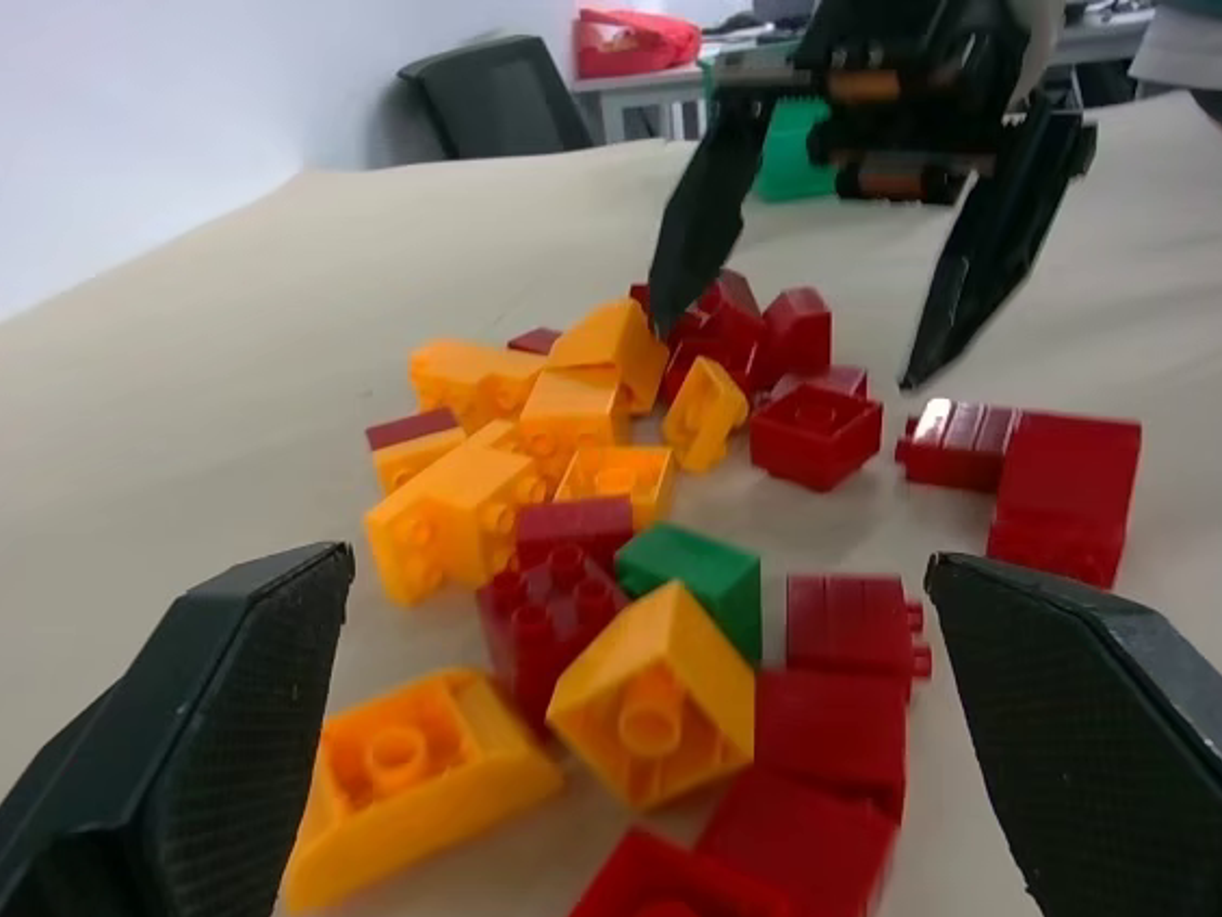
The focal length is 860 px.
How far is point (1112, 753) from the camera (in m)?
0.068
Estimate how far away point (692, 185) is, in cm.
27.0
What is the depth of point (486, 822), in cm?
18.2
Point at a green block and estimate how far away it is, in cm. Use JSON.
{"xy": [694, 566], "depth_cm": 19.9}
